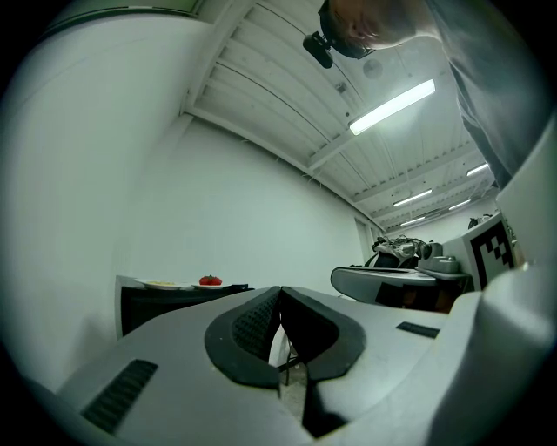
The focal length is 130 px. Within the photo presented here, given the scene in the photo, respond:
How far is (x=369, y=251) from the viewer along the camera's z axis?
3642 mm

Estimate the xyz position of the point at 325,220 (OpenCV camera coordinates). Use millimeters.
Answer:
(783, -38, 2177)

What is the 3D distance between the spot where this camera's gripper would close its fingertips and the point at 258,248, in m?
1.204

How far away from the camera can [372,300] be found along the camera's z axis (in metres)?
0.095

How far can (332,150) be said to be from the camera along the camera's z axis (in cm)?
169.2

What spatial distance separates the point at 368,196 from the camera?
9.018 feet

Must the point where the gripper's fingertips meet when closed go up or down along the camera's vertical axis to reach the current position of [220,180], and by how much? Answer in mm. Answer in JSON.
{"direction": "up", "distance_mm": 477}

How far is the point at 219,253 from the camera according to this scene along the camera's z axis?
103.6 cm

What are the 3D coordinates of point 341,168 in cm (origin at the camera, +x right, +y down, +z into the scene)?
(116.0, -101.7, 221.2)

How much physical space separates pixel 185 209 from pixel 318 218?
179.1 cm

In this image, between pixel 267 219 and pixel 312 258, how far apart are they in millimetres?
818

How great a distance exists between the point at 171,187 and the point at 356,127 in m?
1.951

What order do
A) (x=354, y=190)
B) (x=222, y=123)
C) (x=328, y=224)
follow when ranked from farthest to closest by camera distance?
(x=354, y=190) → (x=328, y=224) → (x=222, y=123)

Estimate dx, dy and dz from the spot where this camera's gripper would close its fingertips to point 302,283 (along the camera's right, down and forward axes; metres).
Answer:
(0.272, 0.678, 1.381)

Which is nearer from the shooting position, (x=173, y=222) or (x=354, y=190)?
(x=173, y=222)

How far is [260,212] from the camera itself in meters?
1.414

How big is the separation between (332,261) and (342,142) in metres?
1.814

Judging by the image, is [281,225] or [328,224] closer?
[281,225]

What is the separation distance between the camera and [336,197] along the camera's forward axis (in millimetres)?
2744

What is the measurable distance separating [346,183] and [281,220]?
1.941 metres

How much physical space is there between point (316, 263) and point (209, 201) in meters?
1.517

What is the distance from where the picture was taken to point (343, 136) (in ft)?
5.100

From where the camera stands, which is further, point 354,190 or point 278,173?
point 354,190

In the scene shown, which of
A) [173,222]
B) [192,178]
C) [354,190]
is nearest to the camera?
[173,222]

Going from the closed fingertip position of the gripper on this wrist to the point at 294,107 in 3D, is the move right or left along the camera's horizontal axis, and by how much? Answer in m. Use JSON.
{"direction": "right", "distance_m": 0.176}

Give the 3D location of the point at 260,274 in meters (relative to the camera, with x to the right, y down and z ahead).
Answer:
(-0.179, 0.499, 1.207)

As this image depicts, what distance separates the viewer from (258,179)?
1.535 m
